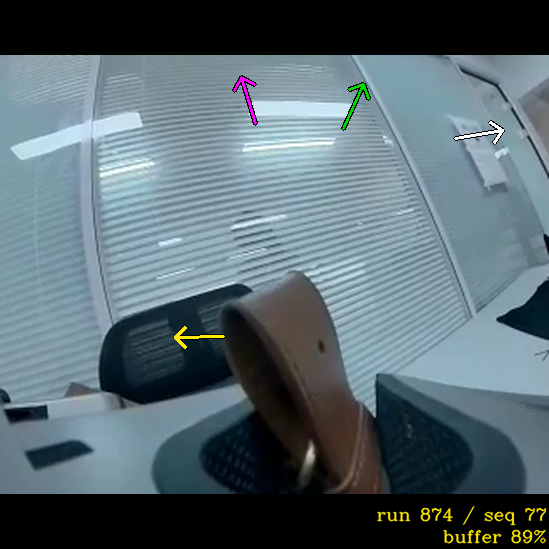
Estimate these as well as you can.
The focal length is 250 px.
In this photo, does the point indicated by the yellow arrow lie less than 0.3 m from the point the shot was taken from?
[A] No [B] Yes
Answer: [A]
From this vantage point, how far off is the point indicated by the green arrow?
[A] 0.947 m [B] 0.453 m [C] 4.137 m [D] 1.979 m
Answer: [A]
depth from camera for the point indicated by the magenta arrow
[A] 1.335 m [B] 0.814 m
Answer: [B]
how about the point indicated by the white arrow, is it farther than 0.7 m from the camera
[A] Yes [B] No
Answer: [A]
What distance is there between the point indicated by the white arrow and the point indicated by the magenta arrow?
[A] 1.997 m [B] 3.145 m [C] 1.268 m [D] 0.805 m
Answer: [A]
